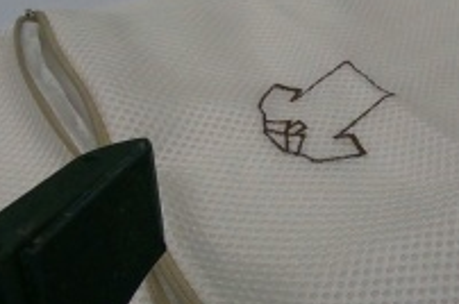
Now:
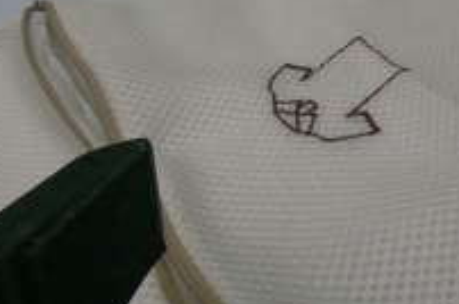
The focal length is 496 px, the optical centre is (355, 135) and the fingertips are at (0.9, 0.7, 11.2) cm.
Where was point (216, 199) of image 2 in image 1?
[207, 215]
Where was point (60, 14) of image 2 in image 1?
[53, 26]
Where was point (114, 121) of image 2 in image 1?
[107, 135]
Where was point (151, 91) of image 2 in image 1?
[144, 107]
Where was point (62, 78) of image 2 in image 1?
[54, 90]
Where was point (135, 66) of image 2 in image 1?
[128, 81]
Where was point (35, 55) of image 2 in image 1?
[27, 65]
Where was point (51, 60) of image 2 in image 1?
[43, 71]
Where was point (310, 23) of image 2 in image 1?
[300, 45]
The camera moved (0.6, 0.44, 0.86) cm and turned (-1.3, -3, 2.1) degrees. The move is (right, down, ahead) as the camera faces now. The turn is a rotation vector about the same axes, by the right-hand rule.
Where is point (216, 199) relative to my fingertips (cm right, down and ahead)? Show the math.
In image 1: (207, 215)
Lens distortion: small
Without the rotation = (207, 215) rotated by (1.3, 3, -2.1) degrees = (238, 207)
Parallax in x = 238 - 216 = 22 px
Pixels from centre = 238 - 355 = -117 px
Depth = (focal length × move right - pixels from centre × move ahead) / parallax = (496 × 0.6 - (-117) × 0.86) / 22 = (297.6 - (-100.62)) / 22 = 398.22 / 22 = 18.1 cm
Right of the camera = (x - centre x) × depth / focal length = (216 - 355) × 18.1 / 496 = -5.1 cm
Down from the camera = (y - centre y) × depth / focal length = (199 - 135) × 18.1 / 496 = 2.3 cm
Offset = (right, down, depth) - fingertips = (-5.1, 2.3, 18.1) - (0.9, 0.7, 11.2) = (-6.0, 1.6, 6.9) cm
Between the fingers? no
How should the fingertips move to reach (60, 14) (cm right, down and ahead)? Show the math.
In image 1: (53, 26)
Lens distortion: small
Without the rotation = (53, 26) rotated by (1.3, 3, -2.1) degrees = (82, 28)
Parallax in x = 82 - 60 = 22 px
Pixels from centre = 82 - 355 = -273 px
Depth = (focal length × move right - pixels from centre × move ahead) / parallax = (496 × 0.6 - (-273) × 0.86) / 22 = (297.6 - (-234.78)) / 22 = 532.38 / 22 = 24.2 cm
Right of the camera ≈ -14.6 cm
Down from the camera ≈ -6.0 cm
Offset = (right, down, depth) - fingertips = (-14.6, -6.0, 24.2) - (0.9, 0.7, 11.2) = (-15.5, -6.7, 13.0) cm
Between the fingers? no
